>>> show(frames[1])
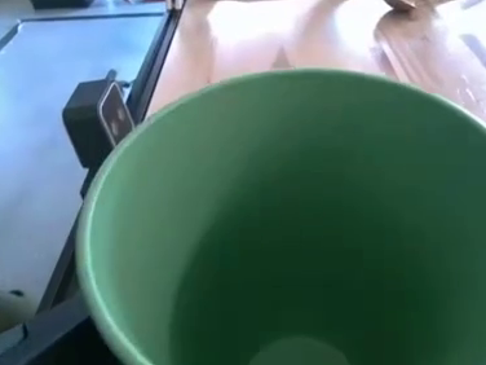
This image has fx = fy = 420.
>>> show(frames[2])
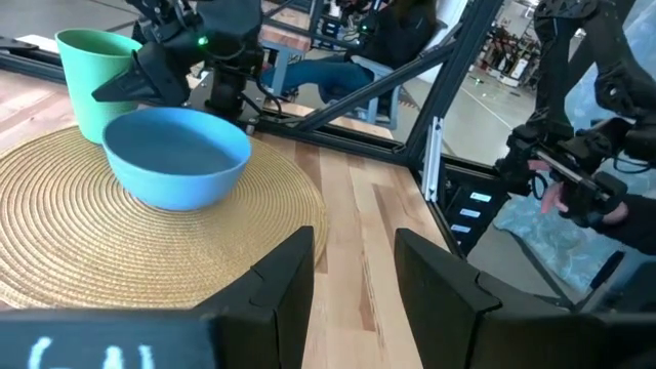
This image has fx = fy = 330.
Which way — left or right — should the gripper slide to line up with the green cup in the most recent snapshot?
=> Left
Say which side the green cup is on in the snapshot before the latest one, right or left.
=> Right
